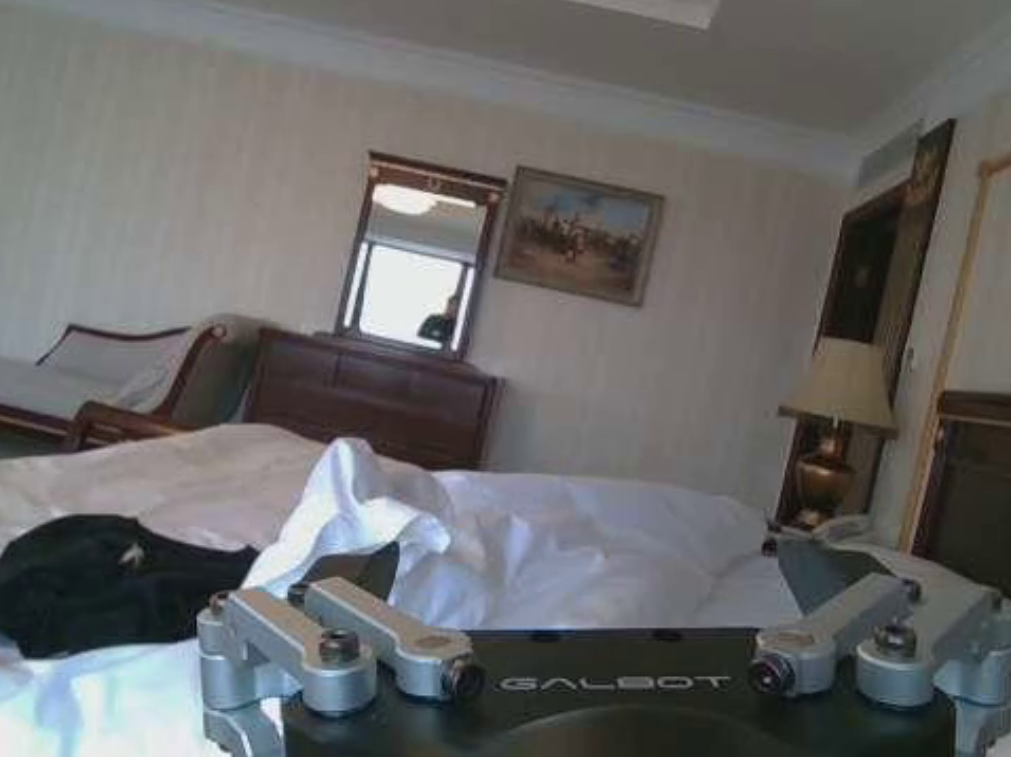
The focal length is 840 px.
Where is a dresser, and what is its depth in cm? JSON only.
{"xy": [417, 407], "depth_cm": 380.3}
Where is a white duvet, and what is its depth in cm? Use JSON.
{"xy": [3, 755], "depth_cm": 72.8}
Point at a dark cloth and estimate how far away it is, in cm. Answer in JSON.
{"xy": [83, 582], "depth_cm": 90.5}
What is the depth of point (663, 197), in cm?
423.0
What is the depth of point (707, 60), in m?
3.639
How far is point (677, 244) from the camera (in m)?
4.235
